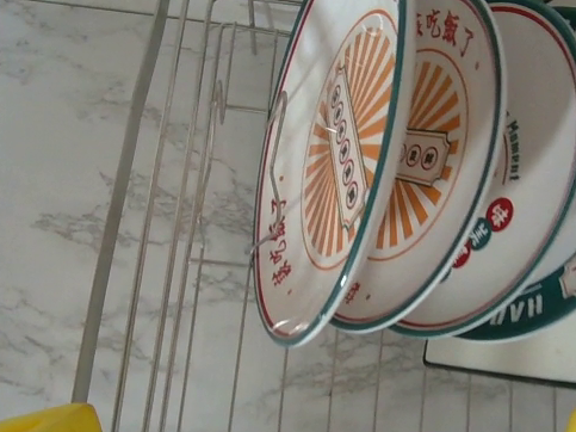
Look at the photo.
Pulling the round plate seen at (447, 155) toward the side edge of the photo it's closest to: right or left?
right

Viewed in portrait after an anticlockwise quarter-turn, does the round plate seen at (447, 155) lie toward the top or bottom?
top

